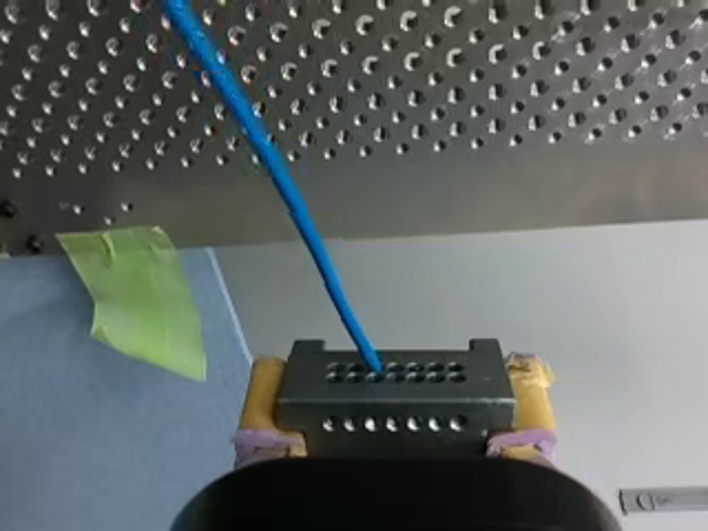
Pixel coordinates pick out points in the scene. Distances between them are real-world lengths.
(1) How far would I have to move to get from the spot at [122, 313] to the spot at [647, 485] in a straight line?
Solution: Straight line: 52.8 centimeters.
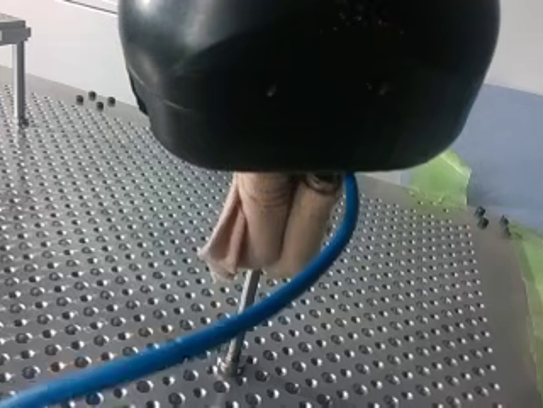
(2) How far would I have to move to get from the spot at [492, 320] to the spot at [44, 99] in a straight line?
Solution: Straight line: 57.8 centimeters.
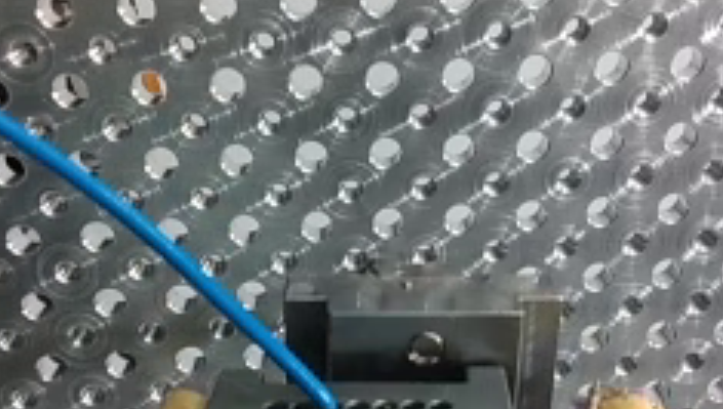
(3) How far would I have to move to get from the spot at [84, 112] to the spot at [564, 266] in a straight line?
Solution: Straight line: 14.3 centimeters.
